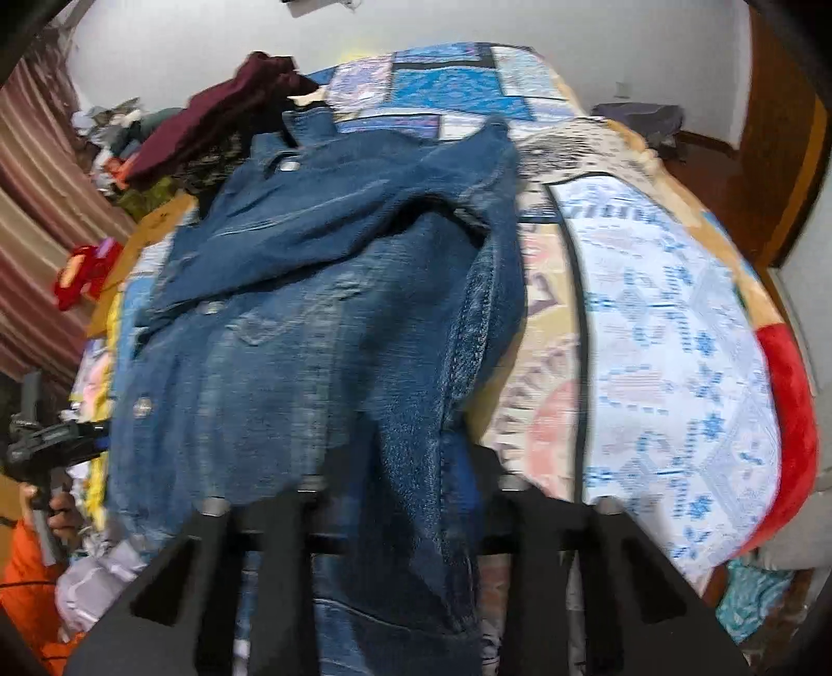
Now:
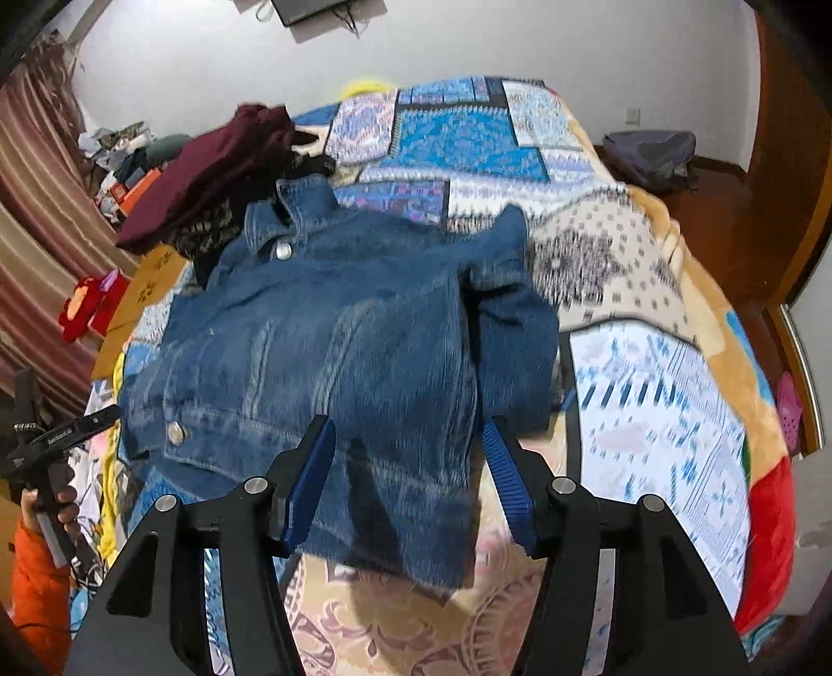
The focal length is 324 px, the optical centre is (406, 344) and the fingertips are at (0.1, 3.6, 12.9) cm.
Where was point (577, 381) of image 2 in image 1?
[561, 206]
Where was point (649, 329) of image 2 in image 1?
[622, 183]
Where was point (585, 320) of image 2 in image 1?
[565, 177]
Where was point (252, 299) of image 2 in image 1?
[258, 203]
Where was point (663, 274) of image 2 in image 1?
[636, 168]
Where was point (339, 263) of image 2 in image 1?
[342, 164]
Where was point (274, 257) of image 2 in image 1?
[279, 171]
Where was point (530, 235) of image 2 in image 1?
[516, 146]
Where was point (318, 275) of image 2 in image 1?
[322, 174]
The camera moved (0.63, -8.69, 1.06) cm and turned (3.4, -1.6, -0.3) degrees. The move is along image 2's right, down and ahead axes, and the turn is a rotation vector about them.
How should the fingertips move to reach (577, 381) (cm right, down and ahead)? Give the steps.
In image 1: (561, 206)
Lens distortion: too large to triangulate
Estimated depth ≈ 14.6 cm
Right of the camera ≈ 8.6 cm
Down from the camera ≈ 1.9 cm
Offset = (right, down, depth) - fingertips = (8.6, 1.9, 14.6) - (0.1, 3.6, 12.9) = (8.5, -1.7, 1.7) cm
If I closed now, would that point be between the fingertips? no
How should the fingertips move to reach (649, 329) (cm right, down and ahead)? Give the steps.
In image 1: (622, 183)
Lens distortion: too large to triangulate
Estimated depth ≈ 14.8 cm
Right of the camera ≈ 14.1 cm
Down from the camera ≈ -0.9 cm
Offset = (right, down, depth) - fingertips = (14.1, -0.9, 14.8) - (0.1, 3.6, 12.9) = (14.0, -4.5, 1.9) cm
If I closed now, would that point be between the fingertips? no
